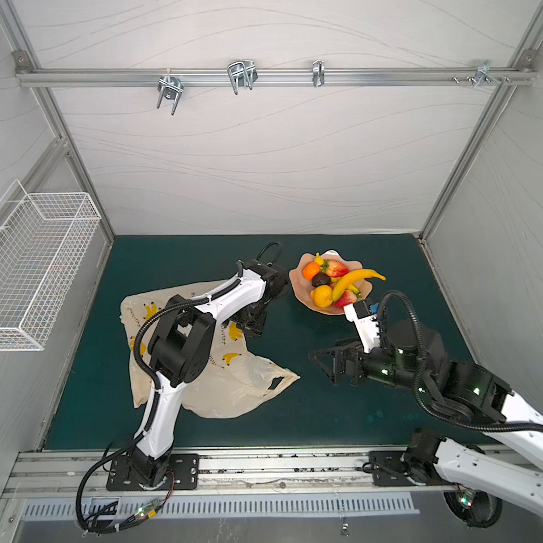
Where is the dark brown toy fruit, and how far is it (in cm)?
(321, 278), 105.5 cm
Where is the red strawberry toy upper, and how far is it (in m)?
(335, 269), 1.041 m
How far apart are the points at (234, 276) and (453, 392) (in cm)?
41.9
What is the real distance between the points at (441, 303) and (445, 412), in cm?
67.9
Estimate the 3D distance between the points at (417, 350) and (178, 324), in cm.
39.1
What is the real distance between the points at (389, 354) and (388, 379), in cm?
4.2
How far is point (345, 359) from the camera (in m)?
0.580
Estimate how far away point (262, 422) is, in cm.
83.2
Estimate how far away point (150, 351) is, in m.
0.572
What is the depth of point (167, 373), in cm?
58.5
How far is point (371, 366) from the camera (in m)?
0.574
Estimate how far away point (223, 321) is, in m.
0.603
